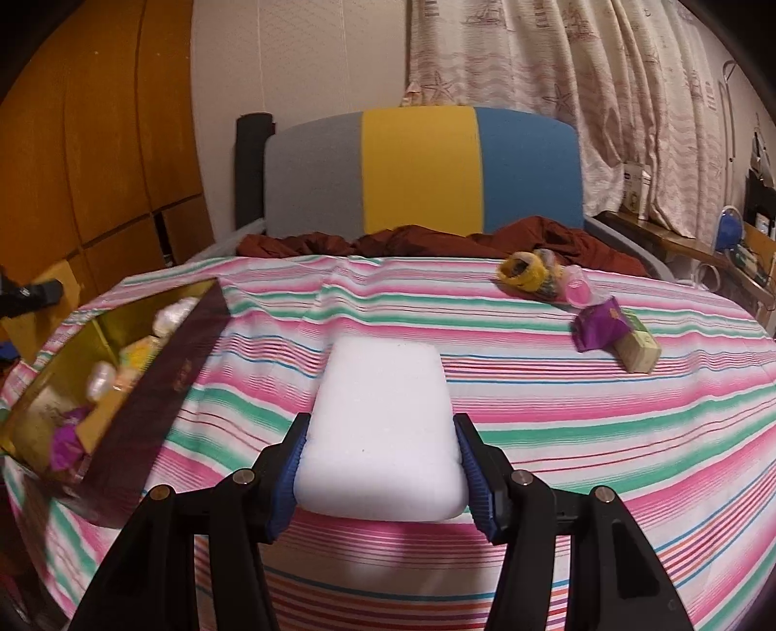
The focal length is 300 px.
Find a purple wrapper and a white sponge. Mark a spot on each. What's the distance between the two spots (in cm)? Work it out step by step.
Purple wrapper: pixel (599, 323), depth ≈ 22.1 cm
White sponge: pixel (383, 427), depth ≈ 10.3 cm
Gap across the image ≈ 20.6 cm
Depth gap = 22.1 - 10.3 = 11.8 cm
Total distance = √(gap across the image² + depth gap²) = √(20.6² + 11.8²) = 23.7 cm
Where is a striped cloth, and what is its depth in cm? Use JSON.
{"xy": [534, 413], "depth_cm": 18.0}
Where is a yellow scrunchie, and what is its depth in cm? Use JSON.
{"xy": [522, 272], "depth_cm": 30.2}
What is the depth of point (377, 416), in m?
0.11
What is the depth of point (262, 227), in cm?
96.3
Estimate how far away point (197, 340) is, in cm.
23.8
